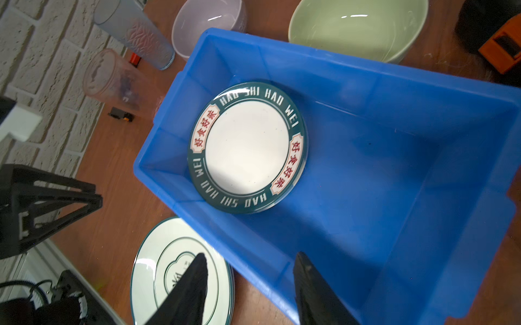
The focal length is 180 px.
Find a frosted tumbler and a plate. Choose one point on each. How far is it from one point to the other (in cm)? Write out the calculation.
Frosted tumbler: pixel (120, 17), depth: about 33.8 cm
Plate: pixel (248, 139), depth: about 30.1 cm
Gap in the image plane: about 32.2 cm
Depth gap = 33.8 - 30.1 = 3.7 cm
Distance = sqrt(gap in the image plane^2 + depth gap^2) = sqrt(32.2^2 + 3.7^2) = 32.4 cm
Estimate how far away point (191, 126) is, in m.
0.335
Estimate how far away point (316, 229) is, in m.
0.251
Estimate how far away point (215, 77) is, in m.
0.332
